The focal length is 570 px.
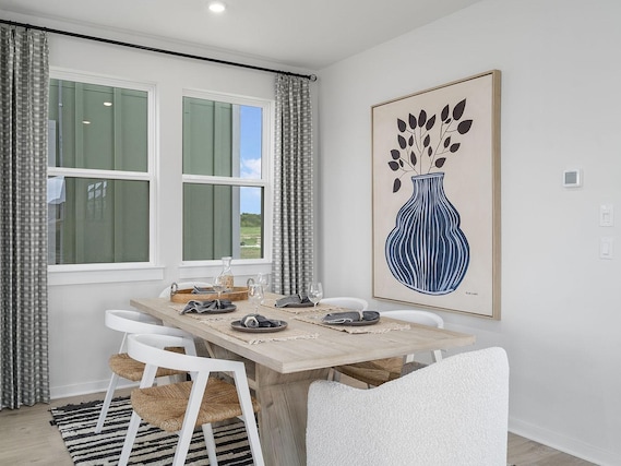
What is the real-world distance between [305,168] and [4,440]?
2940mm

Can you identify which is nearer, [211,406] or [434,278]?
[211,406]

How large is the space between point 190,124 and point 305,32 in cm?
117

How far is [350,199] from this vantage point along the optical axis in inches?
183

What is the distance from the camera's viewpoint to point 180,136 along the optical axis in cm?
432

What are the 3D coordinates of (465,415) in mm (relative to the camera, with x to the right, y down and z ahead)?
(498, 587, 1833)

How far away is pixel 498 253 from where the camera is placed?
11.1ft

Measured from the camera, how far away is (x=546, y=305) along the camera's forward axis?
3.15m

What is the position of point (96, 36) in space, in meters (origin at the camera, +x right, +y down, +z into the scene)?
(-1.51, -1.38, 3.95)

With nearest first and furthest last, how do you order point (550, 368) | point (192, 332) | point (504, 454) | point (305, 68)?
point (504, 454), point (192, 332), point (550, 368), point (305, 68)

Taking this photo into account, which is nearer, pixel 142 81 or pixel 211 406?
pixel 211 406

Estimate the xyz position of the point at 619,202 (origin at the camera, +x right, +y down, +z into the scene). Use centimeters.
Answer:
(151, -15, 281)

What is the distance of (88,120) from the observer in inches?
160

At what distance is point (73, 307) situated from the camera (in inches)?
154

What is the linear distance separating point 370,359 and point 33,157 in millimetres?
2709

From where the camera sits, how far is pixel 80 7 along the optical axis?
3.58 metres

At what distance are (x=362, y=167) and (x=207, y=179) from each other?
1.25m

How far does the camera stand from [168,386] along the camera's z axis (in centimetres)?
253

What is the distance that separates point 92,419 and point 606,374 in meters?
2.87

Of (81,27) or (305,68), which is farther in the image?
(305,68)

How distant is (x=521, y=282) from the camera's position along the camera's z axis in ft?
10.8

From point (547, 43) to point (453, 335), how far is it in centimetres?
178

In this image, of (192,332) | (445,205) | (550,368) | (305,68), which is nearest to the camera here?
(192,332)
